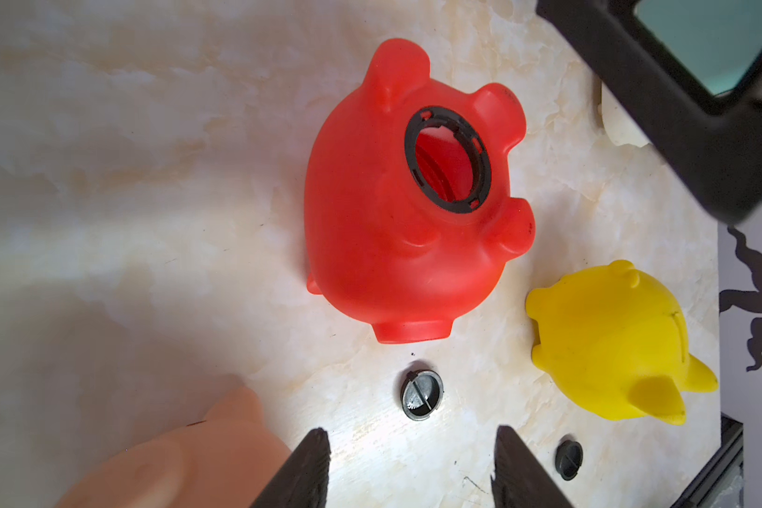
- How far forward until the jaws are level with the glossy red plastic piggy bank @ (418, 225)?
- 5 cm.
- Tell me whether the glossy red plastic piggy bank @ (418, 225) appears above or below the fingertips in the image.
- Above.
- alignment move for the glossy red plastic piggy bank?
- Right 0 cm / up 5 cm.
